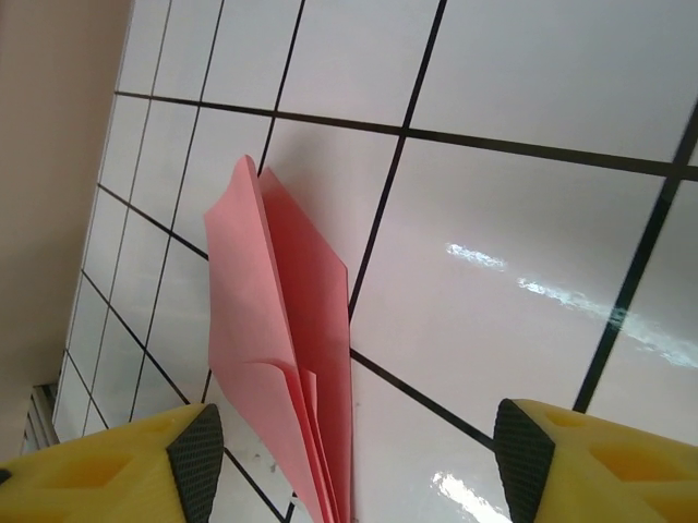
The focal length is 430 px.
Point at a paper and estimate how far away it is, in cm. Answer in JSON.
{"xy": [279, 316], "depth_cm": 19.6}
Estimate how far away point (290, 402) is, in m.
0.19
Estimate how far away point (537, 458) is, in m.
0.07
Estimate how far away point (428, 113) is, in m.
0.18
